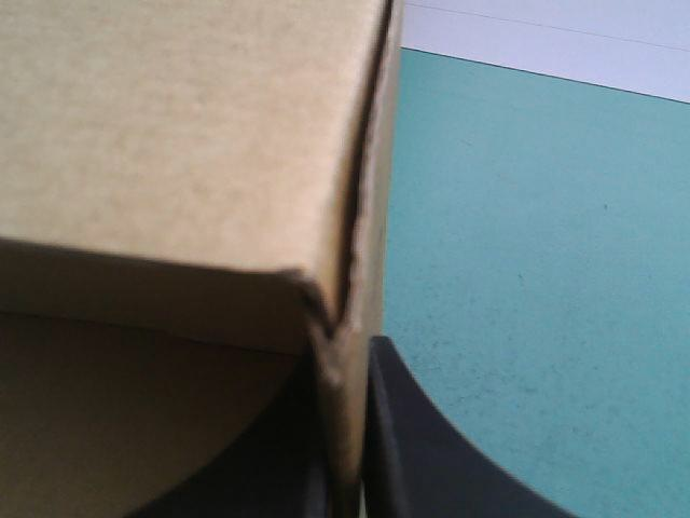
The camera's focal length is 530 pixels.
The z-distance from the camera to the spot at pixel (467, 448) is 77 mm.
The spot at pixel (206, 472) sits 69 mm from the camera.
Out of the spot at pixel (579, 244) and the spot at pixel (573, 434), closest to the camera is the spot at pixel (573, 434).
